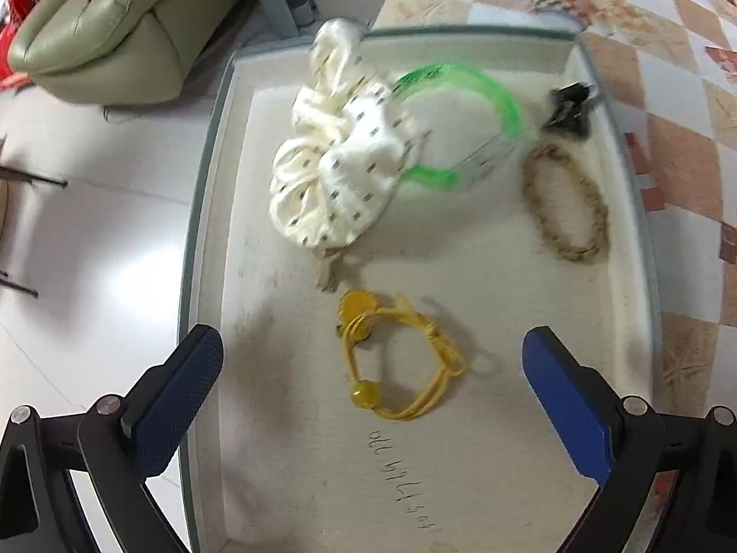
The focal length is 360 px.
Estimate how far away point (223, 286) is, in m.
0.180
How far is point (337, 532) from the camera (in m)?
0.130
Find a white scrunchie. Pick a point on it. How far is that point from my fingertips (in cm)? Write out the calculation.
Where the fingertips would meet: pixel (371, 318), depth ≈ 13.1 cm
White scrunchie: pixel (346, 155), depth ≈ 14.3 cm
Forward = object depth - fingertip depth = 14.3 - 13.1 = 1.2 cm
Right of the fingertips ≈ -1.0 cm
Down from the fingertips ≈ -6.2 cm
Distance = √(forward² + right² + down²) = √(1.2² + (-1.0)² + (-6.2)²) = 6.4 cm
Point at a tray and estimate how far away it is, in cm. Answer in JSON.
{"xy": [301, 486], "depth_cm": 14.1}
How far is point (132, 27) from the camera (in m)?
0.572
